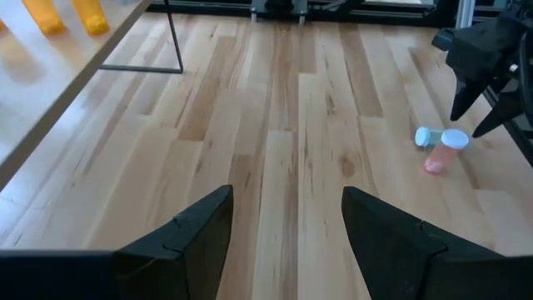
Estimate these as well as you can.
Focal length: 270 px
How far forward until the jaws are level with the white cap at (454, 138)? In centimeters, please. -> 19.9 cm
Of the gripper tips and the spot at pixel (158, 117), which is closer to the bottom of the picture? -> The gripper tips
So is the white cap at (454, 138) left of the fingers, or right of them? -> Right
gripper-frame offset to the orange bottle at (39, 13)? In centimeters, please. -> Left 23.0 cm, up 9.3 cm, forward 18.8 cm
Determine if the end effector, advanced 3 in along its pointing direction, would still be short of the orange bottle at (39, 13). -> Yes
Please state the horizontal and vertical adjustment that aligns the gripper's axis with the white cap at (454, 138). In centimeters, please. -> Right 20.4 cm, down 3.5 cm
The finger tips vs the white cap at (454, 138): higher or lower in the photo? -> Lower
